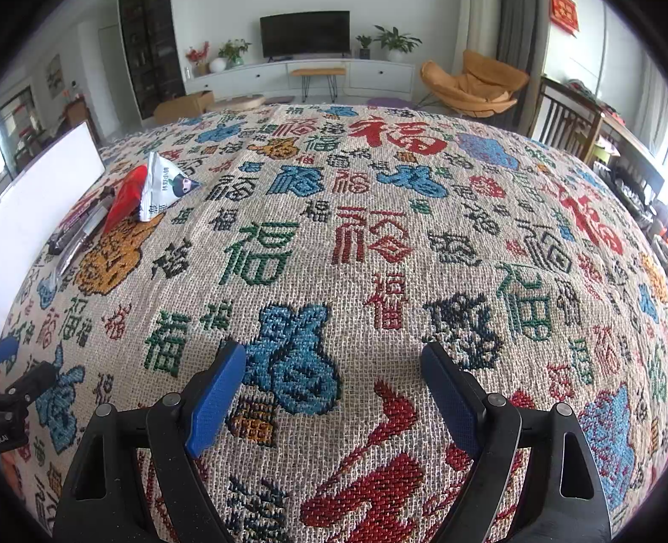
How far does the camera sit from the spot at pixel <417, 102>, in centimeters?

202.1

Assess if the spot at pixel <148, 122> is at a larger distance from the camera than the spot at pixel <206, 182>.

yes

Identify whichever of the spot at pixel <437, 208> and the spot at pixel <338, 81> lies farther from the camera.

spot at pixel <338, 81>

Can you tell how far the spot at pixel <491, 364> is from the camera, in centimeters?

11.0

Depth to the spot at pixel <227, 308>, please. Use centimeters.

13.2

